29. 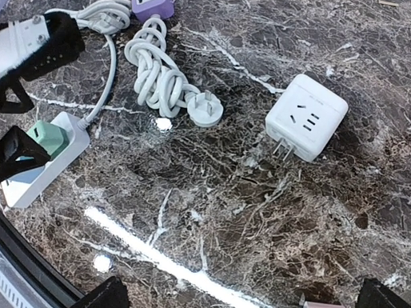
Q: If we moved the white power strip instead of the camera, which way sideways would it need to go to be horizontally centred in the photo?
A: Right.
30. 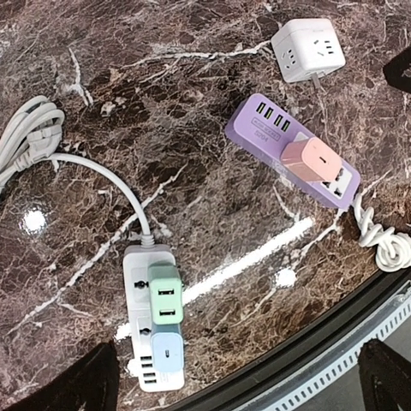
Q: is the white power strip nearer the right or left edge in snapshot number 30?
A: Left.
